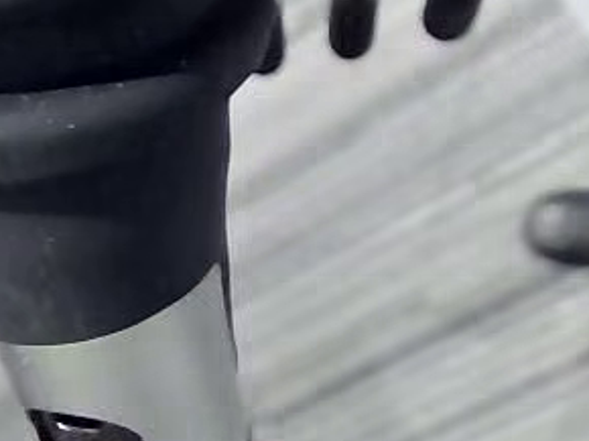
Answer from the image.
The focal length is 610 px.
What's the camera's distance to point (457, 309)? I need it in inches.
I'd say 23.6 inches.
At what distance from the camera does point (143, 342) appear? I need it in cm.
Somewhere near 7.5 centimeters.
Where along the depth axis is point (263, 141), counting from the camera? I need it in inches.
About 26.2 inches.
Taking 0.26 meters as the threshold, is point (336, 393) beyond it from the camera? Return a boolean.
true
